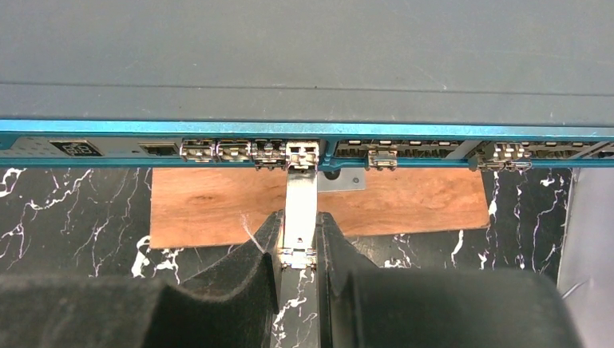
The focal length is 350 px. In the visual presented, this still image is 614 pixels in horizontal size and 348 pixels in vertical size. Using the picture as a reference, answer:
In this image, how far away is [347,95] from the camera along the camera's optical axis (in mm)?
145

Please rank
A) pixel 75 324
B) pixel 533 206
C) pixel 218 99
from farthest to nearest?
pixel 533 206, pixel 218 99, pixel 75 324

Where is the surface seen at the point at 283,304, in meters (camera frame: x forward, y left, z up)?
(0.424, 0.028, -0.161)

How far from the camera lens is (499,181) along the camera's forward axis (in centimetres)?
48.8

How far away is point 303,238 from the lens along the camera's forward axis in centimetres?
13.4

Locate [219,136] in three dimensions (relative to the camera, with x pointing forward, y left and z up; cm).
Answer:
(13.9, 3.5, 1.5)

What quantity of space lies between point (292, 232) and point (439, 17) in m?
0.122

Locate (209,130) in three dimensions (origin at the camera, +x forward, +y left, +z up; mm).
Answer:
(135, 37, 17)

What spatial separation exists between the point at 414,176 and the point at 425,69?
333mm

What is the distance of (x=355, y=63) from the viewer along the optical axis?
0.150m

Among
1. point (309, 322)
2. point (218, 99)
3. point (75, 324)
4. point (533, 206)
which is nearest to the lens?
point (75, 324)

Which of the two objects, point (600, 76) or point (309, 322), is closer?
point (600, 76)

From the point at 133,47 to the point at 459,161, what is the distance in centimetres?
16.2

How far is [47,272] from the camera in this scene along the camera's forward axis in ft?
1.354

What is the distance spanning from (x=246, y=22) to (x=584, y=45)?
162mm

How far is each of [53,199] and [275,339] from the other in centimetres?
32.4

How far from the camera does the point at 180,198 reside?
17.12 inches

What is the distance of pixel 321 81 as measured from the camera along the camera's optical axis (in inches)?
5.74

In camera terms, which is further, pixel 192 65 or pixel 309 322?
pixel 309 322

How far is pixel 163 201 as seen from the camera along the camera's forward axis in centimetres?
43.3

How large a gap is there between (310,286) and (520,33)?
354mm

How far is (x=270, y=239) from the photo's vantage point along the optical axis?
4.17 inches

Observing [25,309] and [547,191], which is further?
[547,191]
